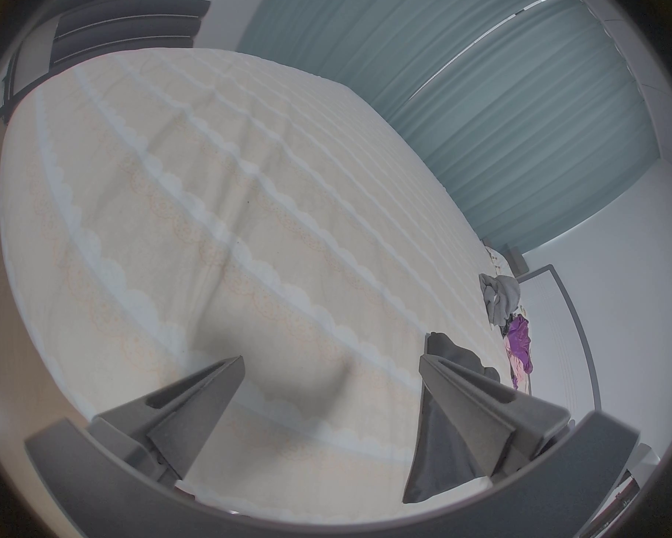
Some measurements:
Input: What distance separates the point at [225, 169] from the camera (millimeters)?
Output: 150
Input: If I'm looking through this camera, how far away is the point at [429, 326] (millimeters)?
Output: 252
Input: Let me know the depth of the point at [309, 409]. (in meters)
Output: 0.112
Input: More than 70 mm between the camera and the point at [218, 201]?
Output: yes
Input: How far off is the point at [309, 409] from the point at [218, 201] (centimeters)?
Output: 17.0
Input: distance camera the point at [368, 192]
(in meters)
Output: 0.304
